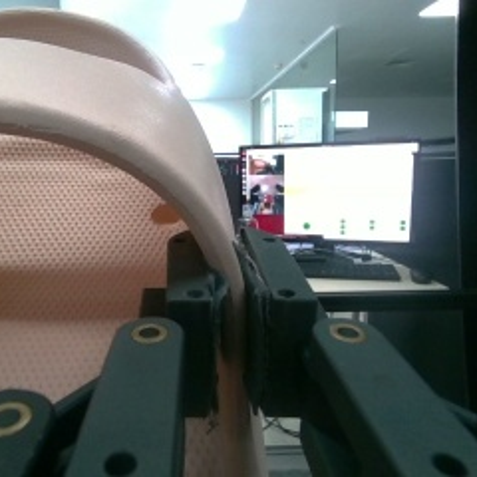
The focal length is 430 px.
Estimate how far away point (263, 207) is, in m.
1.620
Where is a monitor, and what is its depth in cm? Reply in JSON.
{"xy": [326, 191], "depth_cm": 153.7}
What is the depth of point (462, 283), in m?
1.186
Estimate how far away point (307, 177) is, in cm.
155.4
